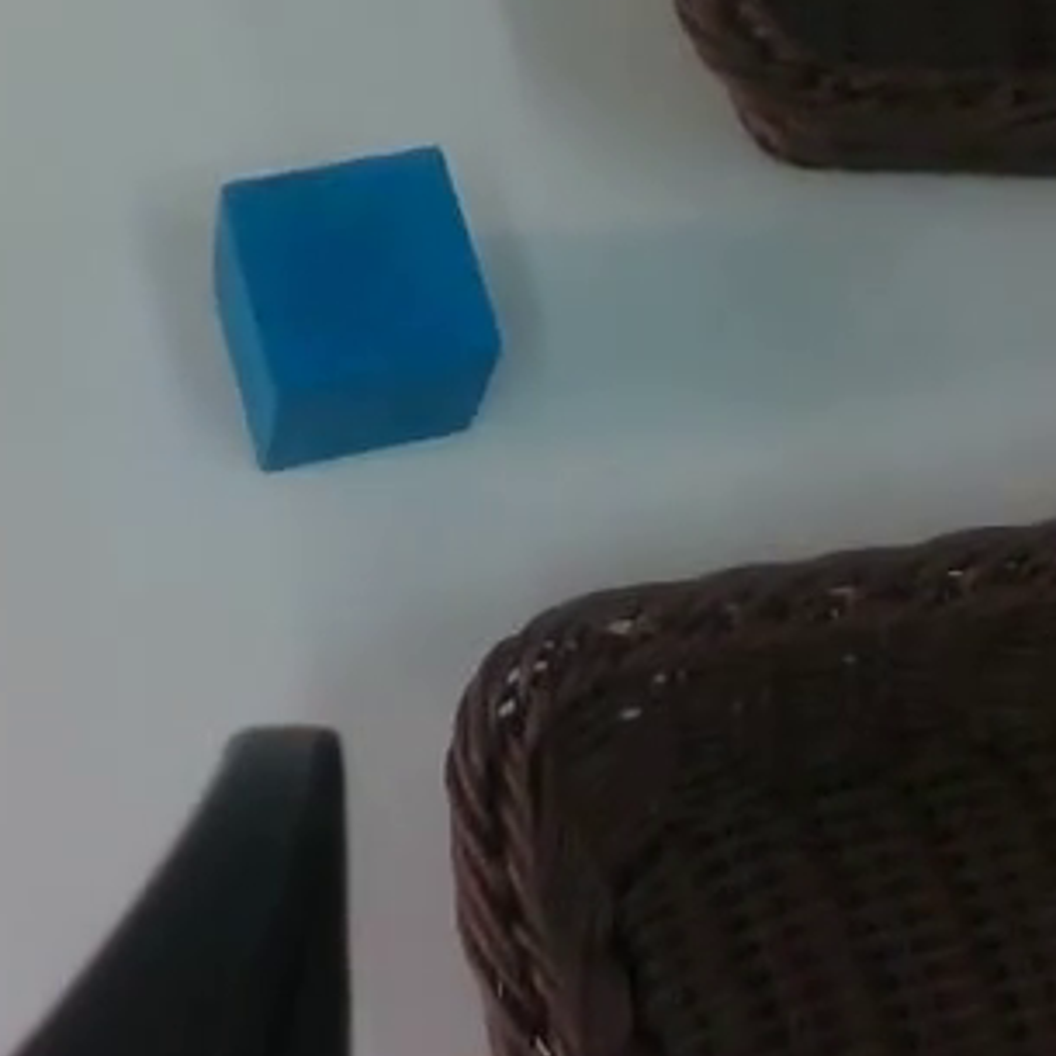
> How far should the jaws open to grab the blue plain-faced cube?
5.8 cm
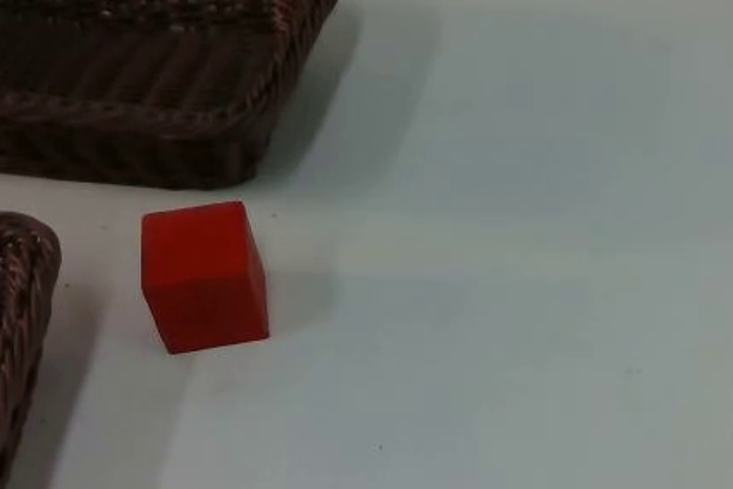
> How far should the jaws open to grab the red plain-faced cube?
5.6 cm
